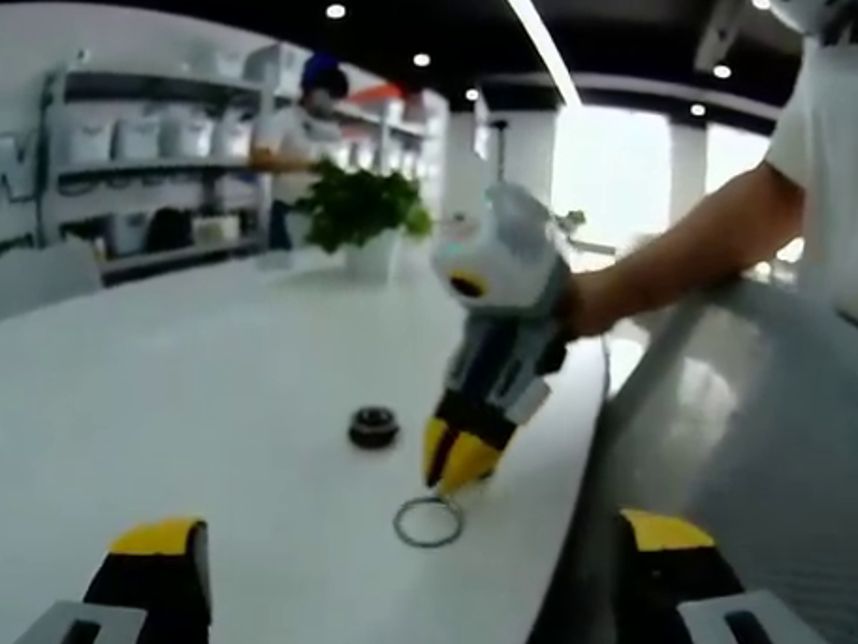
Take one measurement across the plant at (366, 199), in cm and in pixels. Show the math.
True span ≈ 29.7 cm
Endpoints: (302, 211), (419, 191)
Span in the image = sqrt((419 - 302)^2 + (211 - 191)^2) = 119 px
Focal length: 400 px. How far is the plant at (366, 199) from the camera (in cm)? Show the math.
Depth = focal length * true span / span in the image = 400 * 29.7 / 119 = 99.8 cm
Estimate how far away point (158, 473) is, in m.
0.27
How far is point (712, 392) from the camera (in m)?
0.23
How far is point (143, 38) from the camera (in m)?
1.74
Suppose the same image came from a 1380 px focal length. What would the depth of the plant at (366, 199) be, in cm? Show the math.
Depth = focal length * true span / span in the image = 1380 * 29.7 / 119 = 344.4 cm
